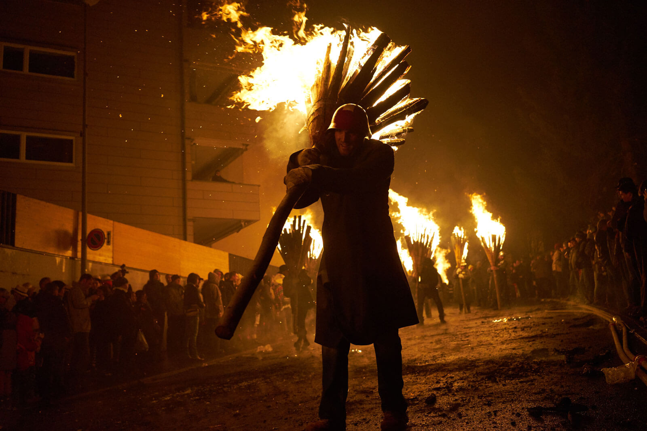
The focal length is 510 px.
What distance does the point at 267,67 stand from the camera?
22.1ft

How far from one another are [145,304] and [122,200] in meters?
11.0

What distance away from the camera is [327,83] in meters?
4.57

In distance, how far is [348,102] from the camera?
14.6 ft

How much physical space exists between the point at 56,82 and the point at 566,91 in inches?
895

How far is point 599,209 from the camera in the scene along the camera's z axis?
81.5ft

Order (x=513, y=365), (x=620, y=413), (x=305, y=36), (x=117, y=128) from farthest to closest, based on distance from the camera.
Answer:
(x=117, y=128) → (x=305, y=36) → (x=513, y=365) → (x=620, y=413)

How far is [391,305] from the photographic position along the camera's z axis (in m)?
3.48

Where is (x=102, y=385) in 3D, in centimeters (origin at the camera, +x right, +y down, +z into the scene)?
(-405, 310, 930)

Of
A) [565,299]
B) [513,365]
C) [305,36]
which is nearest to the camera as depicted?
[513,365]

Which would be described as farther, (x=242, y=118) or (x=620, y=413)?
(x=242, y=118)

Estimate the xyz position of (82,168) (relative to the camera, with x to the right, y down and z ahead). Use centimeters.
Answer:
(-730, -143, 1541)

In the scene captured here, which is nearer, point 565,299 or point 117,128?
point 565,299

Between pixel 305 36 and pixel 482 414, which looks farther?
pixel 305 36

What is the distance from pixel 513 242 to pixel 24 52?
99.8 feet

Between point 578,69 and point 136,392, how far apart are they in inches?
895

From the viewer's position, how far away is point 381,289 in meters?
3.47

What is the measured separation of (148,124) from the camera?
23.3 meters

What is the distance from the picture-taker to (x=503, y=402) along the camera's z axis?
3799mm

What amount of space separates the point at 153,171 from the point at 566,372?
70.1 feet

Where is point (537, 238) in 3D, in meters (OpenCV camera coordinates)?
(13.51, 1.45, 32.09)

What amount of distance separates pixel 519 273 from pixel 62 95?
70.8 ft

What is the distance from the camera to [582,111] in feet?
76.9
